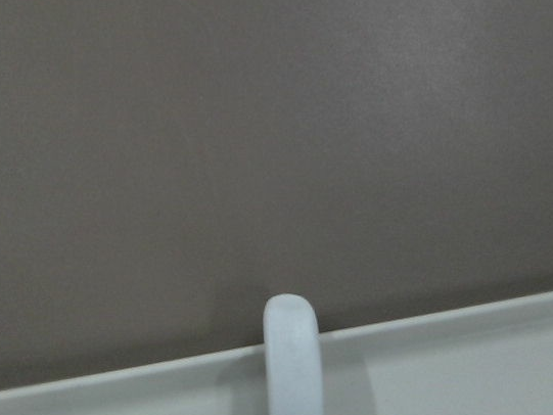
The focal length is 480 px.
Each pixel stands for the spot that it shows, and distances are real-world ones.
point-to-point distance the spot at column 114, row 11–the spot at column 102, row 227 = 98 millimeters
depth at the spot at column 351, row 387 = 163 millimeters
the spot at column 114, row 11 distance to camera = 207 millimeters
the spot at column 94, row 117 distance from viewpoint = 190 millimeters
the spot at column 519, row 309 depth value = 177 millimeters
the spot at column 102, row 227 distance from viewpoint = 176 millimeters
